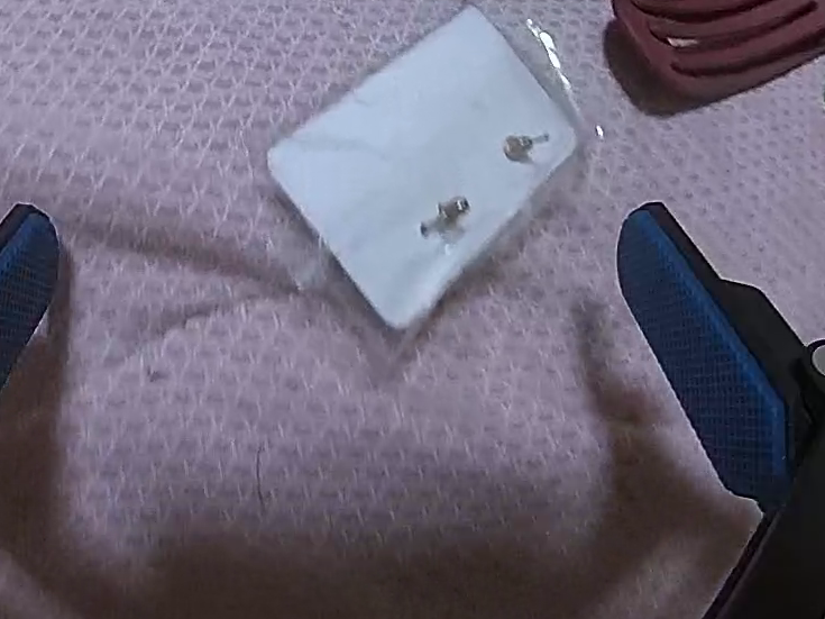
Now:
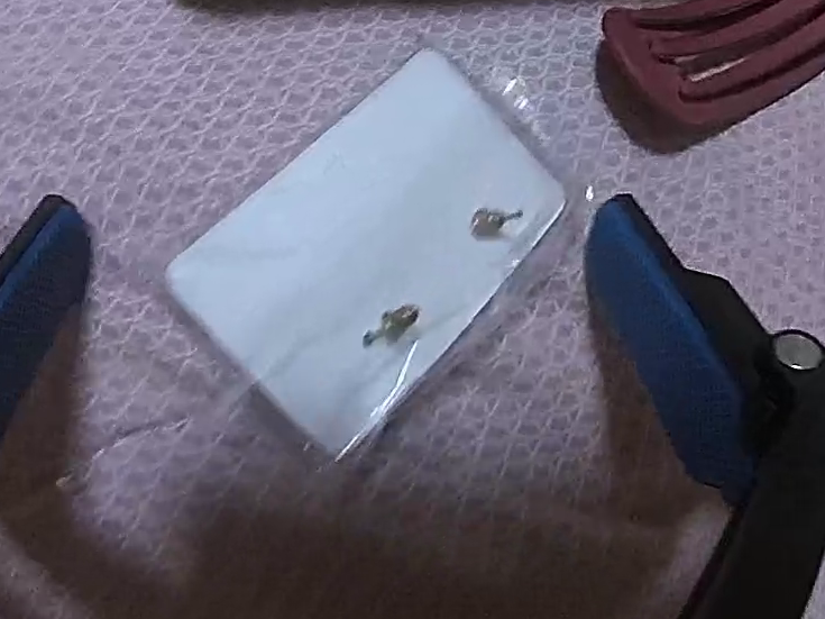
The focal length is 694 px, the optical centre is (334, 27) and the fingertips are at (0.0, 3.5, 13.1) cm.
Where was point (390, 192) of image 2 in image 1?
[442, 112]
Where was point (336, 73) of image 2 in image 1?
[393, 23]
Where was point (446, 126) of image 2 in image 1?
[484, 70]
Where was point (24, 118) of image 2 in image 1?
[122, 36]
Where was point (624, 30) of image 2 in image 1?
[631, 12]
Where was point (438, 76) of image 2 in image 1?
[478, 31]
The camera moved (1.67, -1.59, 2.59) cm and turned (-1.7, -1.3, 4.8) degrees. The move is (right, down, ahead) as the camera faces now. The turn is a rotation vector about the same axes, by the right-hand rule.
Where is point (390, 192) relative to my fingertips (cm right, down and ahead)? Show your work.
Match in image 1: (442, 112)
Lens distortion: small
With the camera's turn undone = (442, 112) rotated by (1.7, 1.3, -4.8) degrees = (464, 81)
Shift in y = 81 - 192 = -111 px
Pixels from centre = 81 - 27 = 54 px
Depth = (focal length * move down - pixels from centre * move ahead) / shift = (694 * (-1.59) - 54 * 2.59) / (-111) = (-1103.46 - 139.86) / (-111) = -1243.32 / (-111) = 11.2 cm
Right of the camera = (x - centre x) * depth / focal length = (390 - 334) * 11.2 / 694 = 0.9 cm
Down from the camera = (y - centre y) * depth / focal length = (192 - 27) * 11.2 / 694 = 2.7 cm
From the fingertips = (right, down, depth) - fingertips = (0.9, 2.7, 11.2) - (0.0, 3.5, 13.1) = (0.9, -0.8, -1.9) cm
Between the fingers? maybe
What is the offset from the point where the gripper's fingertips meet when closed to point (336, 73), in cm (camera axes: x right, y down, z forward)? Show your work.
Match in image 1: (393, 23)
Lens distortion: small
With the camera's turn undone = (393, 23) rotated by (1.7, 1.3, -4.8) degrees = (408, -3)
Shift in y = -3 - 73 = -76 px
Pixels from centre = -3 - 27 = -30 px
Depth = (focal length * move down - pixels from centre * move ahead) / shift = (694 * (-1.59) - (-30) * 2.59) / (-76) = (-1103.46 - (-77.7)) / (-76) = -1025.76 / (-76) = 13.5 cm
Right of the camera = (x - centre x) * depth / focal length = (336 - 334) * 13.5 / 694 = 0.0 cm
Down from the camera = (y - centre y) * depth / focal length = (73 - 27) * 13.5 / 694 = 0.9 cm
From the fingertips = (right, down, depth) - fingertips = (0.0, 0.9, 13.5) - (0.0, 3.5, 13.1) = (0.0, -2.6, 0.4) cm
Between the fingers? no
